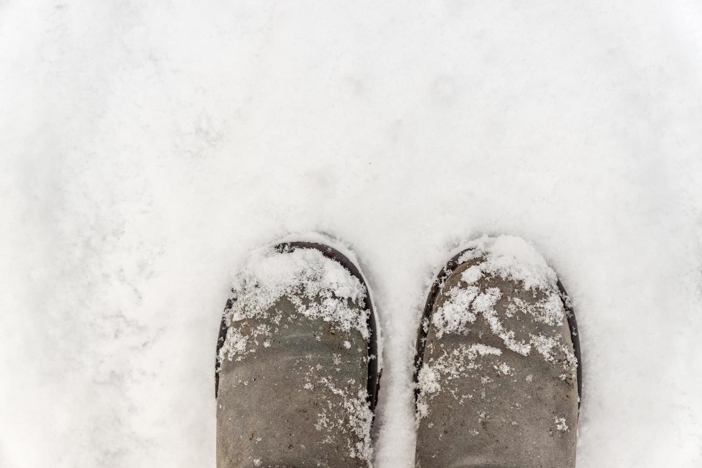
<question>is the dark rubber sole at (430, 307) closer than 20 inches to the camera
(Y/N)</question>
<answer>Y.</answer>
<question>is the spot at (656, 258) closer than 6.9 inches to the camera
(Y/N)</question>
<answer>N.</answer>
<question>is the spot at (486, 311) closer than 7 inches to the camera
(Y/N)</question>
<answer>N.</answer>
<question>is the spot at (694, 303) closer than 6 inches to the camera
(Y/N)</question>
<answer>N.</answer>
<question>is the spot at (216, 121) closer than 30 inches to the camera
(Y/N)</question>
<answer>Y.</answer>
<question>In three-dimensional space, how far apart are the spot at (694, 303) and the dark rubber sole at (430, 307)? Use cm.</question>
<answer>My estimate is 17.5 centimetres.</answer>
